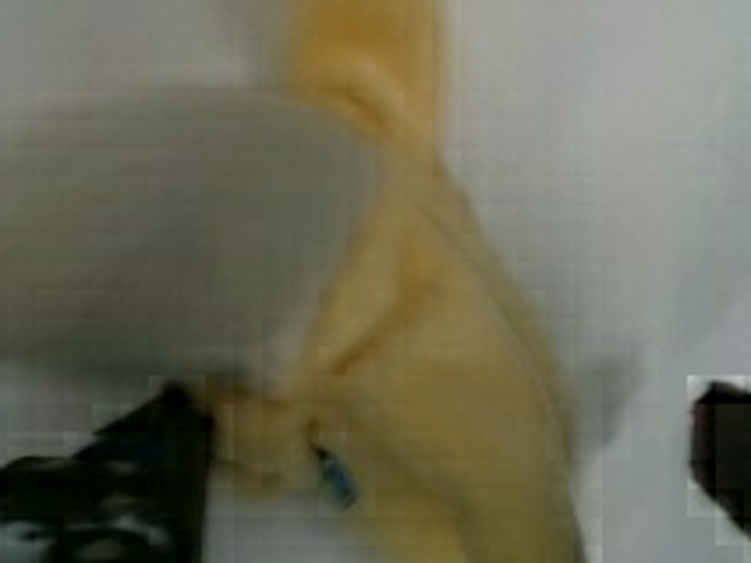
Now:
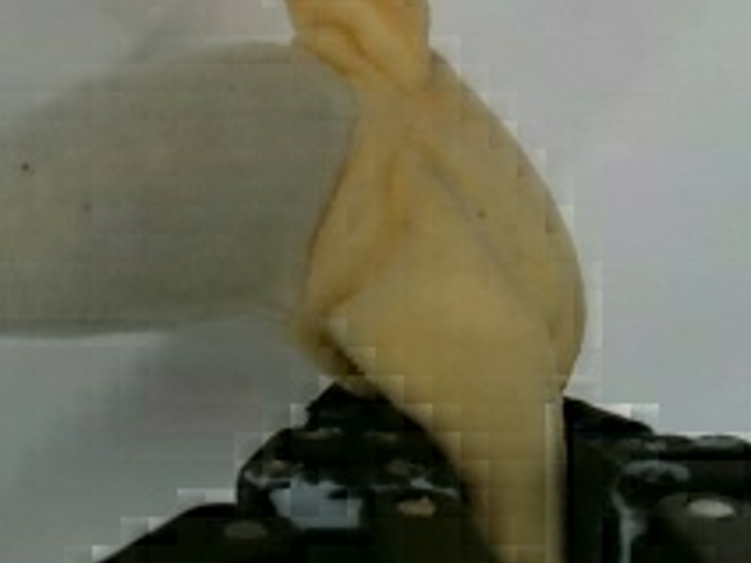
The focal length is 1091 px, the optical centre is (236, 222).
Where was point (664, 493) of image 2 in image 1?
on the gripper
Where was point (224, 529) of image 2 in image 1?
on the gripper
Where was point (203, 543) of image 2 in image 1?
on the gripper
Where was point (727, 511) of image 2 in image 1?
on the gripper
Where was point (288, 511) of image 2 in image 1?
on the gripper
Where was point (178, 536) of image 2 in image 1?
on the gripper
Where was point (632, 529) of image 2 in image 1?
on the gripper
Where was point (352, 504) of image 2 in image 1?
on the gripper
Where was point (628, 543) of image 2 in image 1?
on the gripper
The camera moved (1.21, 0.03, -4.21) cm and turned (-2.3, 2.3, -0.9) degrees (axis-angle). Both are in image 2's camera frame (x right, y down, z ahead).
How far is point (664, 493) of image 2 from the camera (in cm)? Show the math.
In image 1: it moves with the camera, so can't triangulate
Depth by eye ≈ 12.4 cm
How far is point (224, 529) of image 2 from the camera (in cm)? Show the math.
In image 1: it moves with the camera, so can't triangulate
Depth by eye ≈ 10.9 cm
